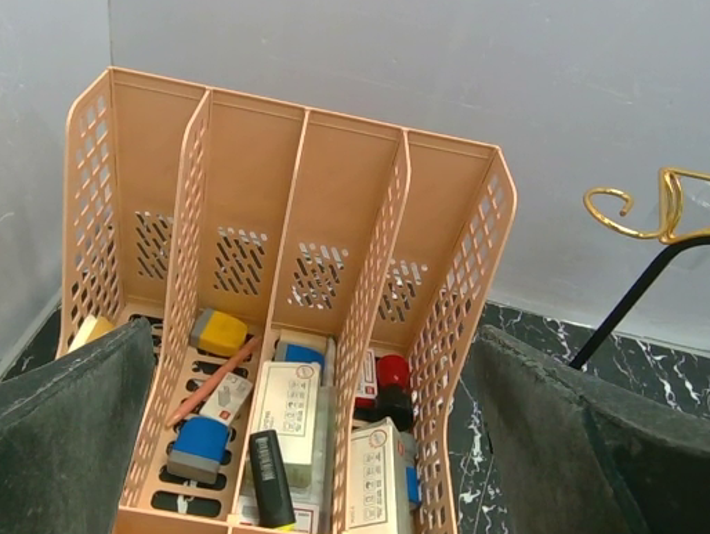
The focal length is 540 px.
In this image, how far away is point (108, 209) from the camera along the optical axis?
18.50 inches

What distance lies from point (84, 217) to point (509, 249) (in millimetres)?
517

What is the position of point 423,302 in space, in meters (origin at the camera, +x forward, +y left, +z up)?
(0.567, -0.070, -0.036)

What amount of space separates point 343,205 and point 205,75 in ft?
0.88

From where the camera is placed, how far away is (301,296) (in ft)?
1.85

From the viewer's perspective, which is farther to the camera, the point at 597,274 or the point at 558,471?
the point at 597,274

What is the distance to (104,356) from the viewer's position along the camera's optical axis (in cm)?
11.2

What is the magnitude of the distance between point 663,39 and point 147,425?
61.0cm

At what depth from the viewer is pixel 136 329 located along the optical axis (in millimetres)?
133

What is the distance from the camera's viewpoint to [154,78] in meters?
0.41

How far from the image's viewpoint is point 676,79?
1.921 ft

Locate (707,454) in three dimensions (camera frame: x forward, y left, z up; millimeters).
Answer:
(66, -41, -22)

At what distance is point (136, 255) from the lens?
1.730ft

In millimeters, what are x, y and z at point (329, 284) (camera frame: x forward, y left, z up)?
(555, 27, -18)

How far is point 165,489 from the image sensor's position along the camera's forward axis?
0.44 metres

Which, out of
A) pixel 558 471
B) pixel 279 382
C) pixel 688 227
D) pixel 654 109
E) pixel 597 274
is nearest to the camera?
pixel 558 471

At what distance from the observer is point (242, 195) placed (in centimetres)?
48.6

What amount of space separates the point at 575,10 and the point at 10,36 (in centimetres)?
52.8

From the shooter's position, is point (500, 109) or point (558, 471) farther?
point (500, 109)

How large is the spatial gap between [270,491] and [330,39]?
1.501ft

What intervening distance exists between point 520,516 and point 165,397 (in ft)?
1.34

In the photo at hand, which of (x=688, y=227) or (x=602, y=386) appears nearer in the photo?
(x=602, y=386)

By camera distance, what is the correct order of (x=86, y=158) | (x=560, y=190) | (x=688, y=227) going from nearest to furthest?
(x=86, y=158) → (x=688, y=227) → (x=560, y=190)
